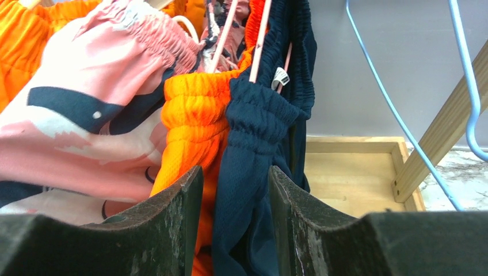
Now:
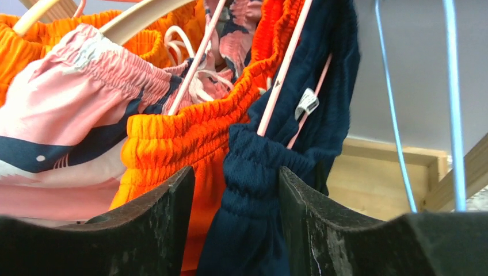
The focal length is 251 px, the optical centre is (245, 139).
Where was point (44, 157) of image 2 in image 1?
[100, 114]
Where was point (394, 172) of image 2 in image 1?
[363, 161]
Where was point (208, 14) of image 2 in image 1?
[210, 3]
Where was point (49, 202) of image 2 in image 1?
[90, 175]
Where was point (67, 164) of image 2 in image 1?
[109, 133]
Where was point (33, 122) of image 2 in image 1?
[91, 73]
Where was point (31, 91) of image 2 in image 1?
[86, 43]
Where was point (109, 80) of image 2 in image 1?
[151, 43]
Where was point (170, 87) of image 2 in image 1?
[196, 61]
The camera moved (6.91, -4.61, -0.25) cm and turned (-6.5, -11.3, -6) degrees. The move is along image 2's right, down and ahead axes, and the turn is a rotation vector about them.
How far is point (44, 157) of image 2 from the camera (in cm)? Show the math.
In image 1: (100, 114)
Lens distortion: small
Corrected for the turn = (100, 114) rotated by (6.5, 11.3, 6) degrees = (162, 77)
Parallax in x = 162 - 44 = 118 px
Pixels from centre = 162 - 245 = -83 px
Depth = (focal length * move right - pixels from centre * move ahead) / parallax = (251 * 6.91 - (-83) * (-0.25)) / 118 = (1734.41 - 20.75) / 118 = 1713.66 / 118 = 14.5 cm
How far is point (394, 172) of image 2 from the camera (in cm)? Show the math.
In image 1: (363, 161)
Lens distortion: small
Corrected for the turn = (363, 161) rotated by (6.5, 11.3, 6) degrees = (427, 150)
Parallax in x = 427 - 394 = 33 px
Pixels from centre = 427 - 245 = 182 px
Depth = (focal length * move right - pixels from centre * move ahead) / parallax = (251 * 6.91 - 182 * (-0.25)) / 33 = (1734.41 - (-45.5)) / 33 = 1779.91 / 33 = 53.9 cm
